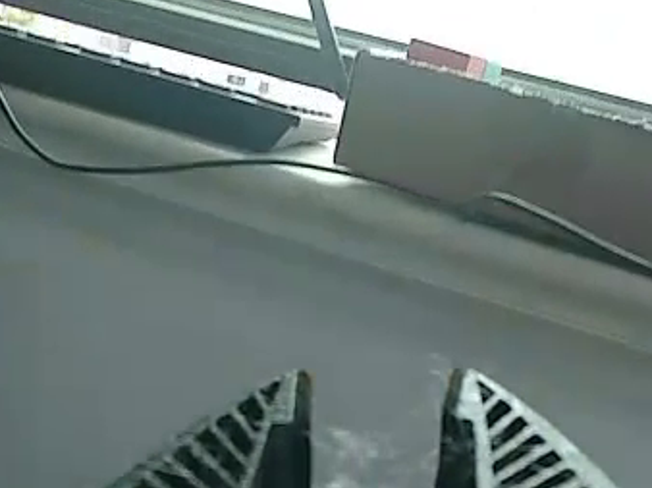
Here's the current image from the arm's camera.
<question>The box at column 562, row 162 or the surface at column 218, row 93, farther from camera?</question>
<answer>the surface at column 218, row 93</answer>
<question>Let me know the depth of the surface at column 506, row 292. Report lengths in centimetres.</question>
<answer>about 36.1 centimetres</answer>
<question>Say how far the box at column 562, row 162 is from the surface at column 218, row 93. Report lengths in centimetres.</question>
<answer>about 15.7 centimetres</answer>
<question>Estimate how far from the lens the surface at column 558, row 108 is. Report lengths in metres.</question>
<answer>about 0.335 metres</answer>
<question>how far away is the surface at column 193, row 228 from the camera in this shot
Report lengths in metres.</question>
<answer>about 0.424 metres</answer>
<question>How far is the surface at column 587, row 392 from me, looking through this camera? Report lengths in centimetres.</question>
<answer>about 37.6 centimetres</answer>
